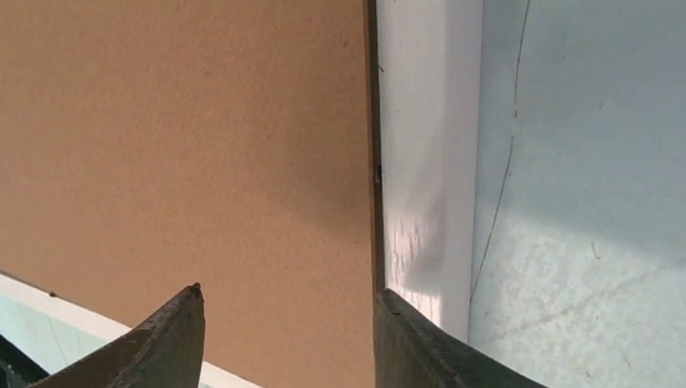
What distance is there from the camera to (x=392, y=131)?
0.148m

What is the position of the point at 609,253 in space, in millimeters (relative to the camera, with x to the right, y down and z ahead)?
(71, 16, 150)

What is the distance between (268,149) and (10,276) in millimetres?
239

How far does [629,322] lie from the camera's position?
0.154m

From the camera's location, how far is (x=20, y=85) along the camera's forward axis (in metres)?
0.232

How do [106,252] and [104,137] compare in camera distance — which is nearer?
[104,137]

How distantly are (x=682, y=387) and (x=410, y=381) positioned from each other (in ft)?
0.318

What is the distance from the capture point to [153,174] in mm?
205

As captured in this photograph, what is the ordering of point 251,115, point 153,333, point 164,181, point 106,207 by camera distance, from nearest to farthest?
1. point 153,333
2. point 251,115
3. point 164,181
4. point 106,207

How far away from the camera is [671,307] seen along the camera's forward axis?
0.482 ft

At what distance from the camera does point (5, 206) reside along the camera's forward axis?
28.2cm

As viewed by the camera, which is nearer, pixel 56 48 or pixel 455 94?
pixel 455 94

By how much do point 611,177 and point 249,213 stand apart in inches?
4.33

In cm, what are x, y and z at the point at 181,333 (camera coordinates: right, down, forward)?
(-3.5, 3.0, 11.1)

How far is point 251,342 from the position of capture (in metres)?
0.212

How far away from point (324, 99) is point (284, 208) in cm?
4.1

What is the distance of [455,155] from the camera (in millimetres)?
148

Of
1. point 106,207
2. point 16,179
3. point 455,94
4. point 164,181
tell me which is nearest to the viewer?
point 455,94

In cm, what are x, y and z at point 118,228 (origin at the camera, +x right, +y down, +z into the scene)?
(-10.1, 1.6, 23.3)

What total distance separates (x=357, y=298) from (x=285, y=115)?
63 millimetres

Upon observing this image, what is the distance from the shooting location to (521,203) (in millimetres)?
158

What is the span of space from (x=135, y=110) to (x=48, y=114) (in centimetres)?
6.0
